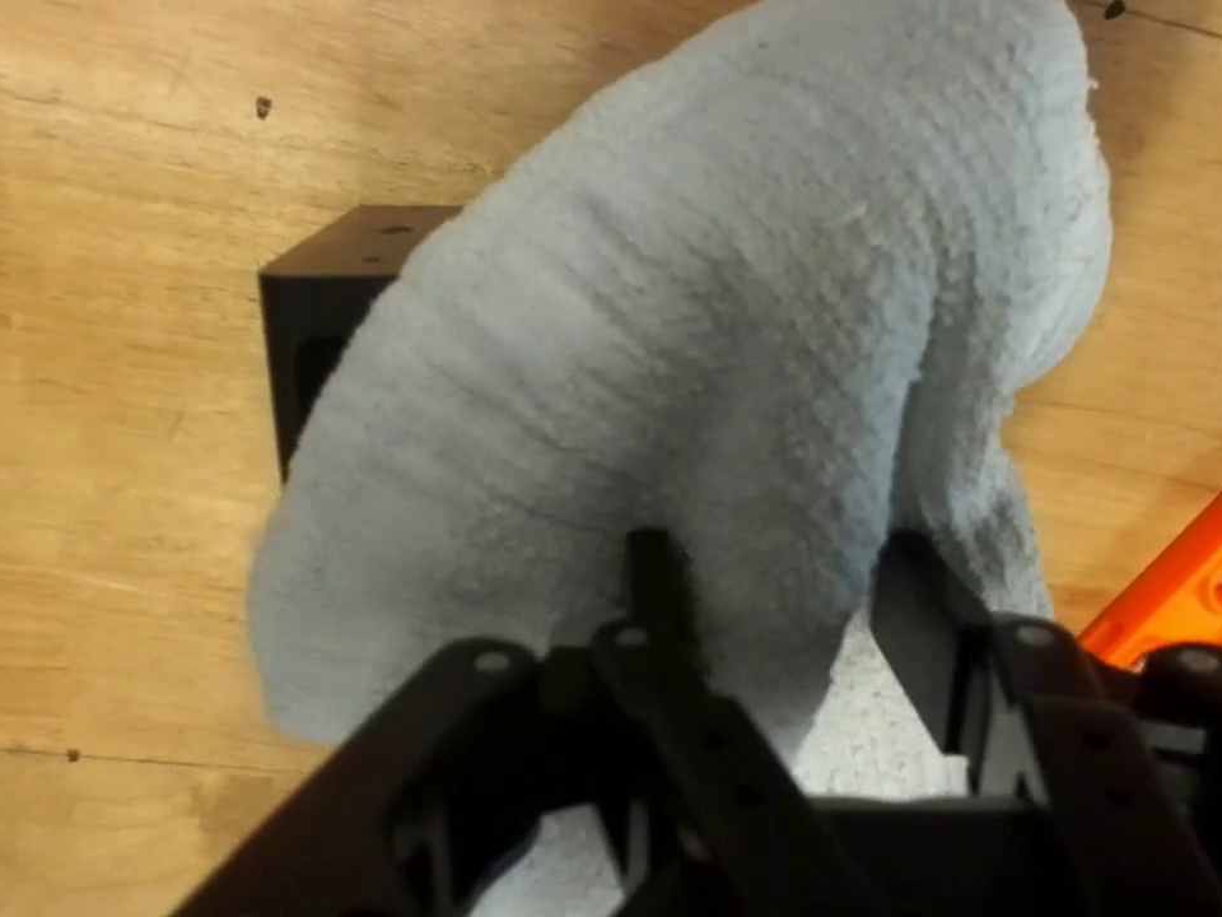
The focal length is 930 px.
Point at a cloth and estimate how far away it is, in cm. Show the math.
Pixel: (716, 333)
Edge pixels: (355, 336), (1012, 403)
Span in pixels = sqrt((1012 - 355)**2 + (403 - 336)**2) = 660 px
Physical span ~ 10.0 cm
Depth = focal length * physical span / span in pixels = 930 * 10.0 / 660 = 14.1 cm
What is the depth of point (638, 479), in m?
0.142
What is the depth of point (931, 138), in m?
0.125
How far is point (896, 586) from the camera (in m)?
0.159
